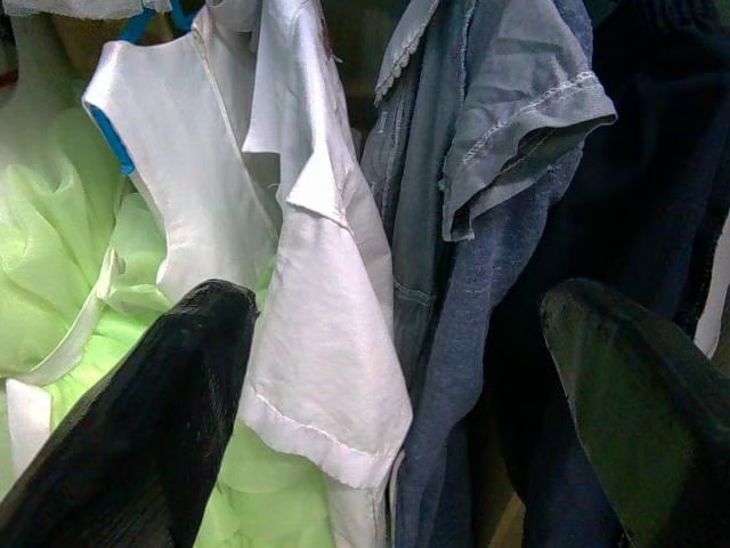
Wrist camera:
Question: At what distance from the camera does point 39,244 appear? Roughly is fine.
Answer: 30 centimetres

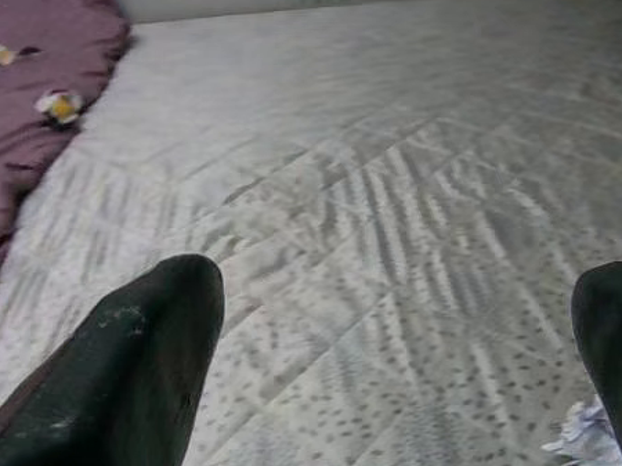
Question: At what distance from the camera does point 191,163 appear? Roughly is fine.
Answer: 85 centimetres

